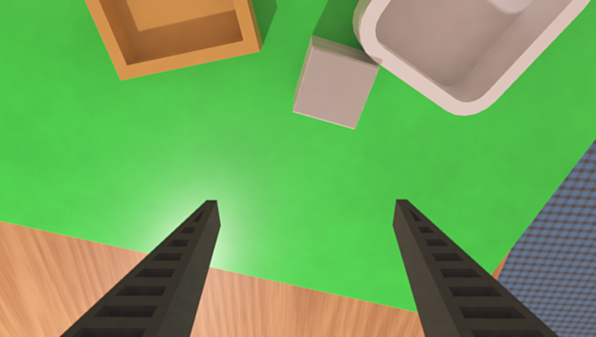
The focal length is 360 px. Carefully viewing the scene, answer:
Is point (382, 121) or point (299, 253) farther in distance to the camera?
point (299, 253)

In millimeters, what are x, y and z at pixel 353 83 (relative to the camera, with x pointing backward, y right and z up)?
(-186, 29, 44)

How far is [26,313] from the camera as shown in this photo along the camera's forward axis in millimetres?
339

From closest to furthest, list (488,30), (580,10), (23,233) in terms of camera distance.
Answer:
1. (580,10)
2. (488,30)
3. (23,233)

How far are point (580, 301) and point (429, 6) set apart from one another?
6.150ft

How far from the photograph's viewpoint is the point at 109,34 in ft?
0.644

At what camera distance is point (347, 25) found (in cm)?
20.5

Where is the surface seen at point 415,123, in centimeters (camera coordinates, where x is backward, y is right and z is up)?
(-23.4, 7.7, 2.9)

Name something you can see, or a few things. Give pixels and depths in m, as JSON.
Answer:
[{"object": "cube", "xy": [334, 82], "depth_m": 0.186}, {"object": "tray", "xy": [460, 43], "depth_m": 0.206}]

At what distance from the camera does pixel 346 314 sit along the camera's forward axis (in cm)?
32.9

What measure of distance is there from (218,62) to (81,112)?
100 millimetres

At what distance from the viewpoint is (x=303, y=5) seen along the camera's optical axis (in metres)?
0.201

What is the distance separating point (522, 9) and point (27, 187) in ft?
1.142

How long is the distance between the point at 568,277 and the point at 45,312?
1785mm

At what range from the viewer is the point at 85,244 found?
0.295 metres

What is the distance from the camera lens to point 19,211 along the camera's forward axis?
0.912 feet

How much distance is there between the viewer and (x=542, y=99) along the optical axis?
22.4cm
